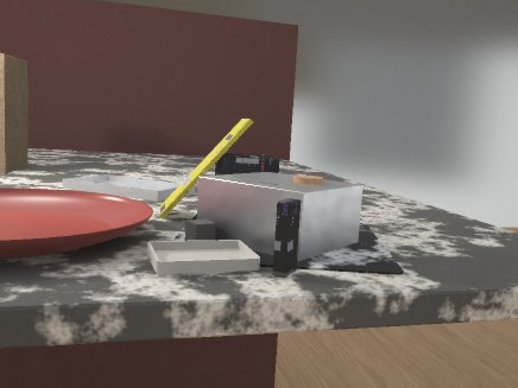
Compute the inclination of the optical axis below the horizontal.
8°

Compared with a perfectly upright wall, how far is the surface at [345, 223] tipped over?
0°

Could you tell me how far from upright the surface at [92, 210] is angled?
66°

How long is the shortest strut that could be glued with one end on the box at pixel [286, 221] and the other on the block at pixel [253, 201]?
1in

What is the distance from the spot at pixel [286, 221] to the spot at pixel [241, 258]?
3in

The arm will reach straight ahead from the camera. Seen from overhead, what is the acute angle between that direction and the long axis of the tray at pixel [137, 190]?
66°

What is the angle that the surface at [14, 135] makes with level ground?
90°

